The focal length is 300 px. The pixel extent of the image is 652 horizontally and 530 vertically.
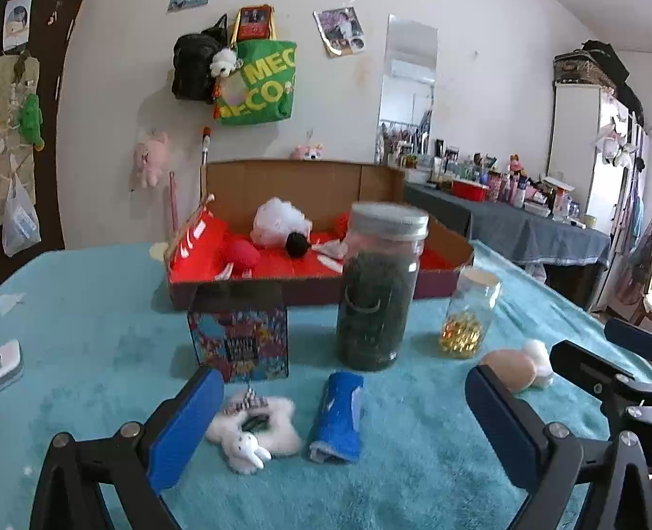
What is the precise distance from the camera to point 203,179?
0.469 m

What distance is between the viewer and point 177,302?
0.919 ft

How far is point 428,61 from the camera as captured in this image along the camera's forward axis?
1223 mm

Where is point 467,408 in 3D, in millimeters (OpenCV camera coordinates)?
(107, 109, 187)

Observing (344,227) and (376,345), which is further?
(344,227)

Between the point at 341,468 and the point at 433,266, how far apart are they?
12.93 inches

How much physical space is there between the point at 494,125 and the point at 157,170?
1837 mm

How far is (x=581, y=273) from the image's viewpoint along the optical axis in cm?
120.2

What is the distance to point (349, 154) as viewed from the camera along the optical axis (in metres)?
1.370

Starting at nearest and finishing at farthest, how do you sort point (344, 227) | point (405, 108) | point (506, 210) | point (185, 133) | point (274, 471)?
point (274, 471) → point (344, 227) → point (506, 210) → point (185, 133) → point (405, 108)

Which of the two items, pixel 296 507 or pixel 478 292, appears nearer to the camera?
pixel 296 507

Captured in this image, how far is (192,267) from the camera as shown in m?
0.332

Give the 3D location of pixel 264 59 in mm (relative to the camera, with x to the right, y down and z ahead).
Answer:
(-258, -826, 955)

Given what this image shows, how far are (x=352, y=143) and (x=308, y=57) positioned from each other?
0.489 meters

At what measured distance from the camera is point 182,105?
1113 millimetres

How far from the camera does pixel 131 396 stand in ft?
0.564

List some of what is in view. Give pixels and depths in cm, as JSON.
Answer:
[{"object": "side table", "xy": [525, 229], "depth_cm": 91.6}, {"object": "white fluffy ball", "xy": [278, 219], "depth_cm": 44.8}, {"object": "colourful tin box", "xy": [240, 335], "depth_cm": 19.1}, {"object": "rolled blue cloth", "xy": [338, 418], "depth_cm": 16.4}, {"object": "blue blanket", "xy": [391, 502], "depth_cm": 12.1}, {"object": "black bag", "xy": [194, 66], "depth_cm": 89.5}]

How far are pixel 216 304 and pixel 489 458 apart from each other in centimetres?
21.3
